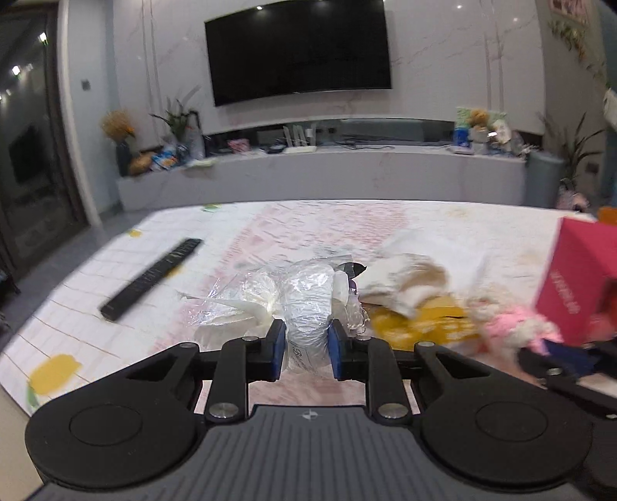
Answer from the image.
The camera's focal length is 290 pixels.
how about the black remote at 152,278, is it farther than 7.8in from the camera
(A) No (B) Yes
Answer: B
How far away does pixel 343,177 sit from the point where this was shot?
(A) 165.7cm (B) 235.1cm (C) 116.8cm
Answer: A
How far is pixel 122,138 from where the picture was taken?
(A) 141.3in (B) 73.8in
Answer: B
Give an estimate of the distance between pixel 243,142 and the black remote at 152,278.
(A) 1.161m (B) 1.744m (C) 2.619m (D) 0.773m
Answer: B
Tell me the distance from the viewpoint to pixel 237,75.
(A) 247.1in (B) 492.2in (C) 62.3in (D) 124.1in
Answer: C
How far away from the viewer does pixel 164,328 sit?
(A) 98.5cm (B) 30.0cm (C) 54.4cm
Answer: B
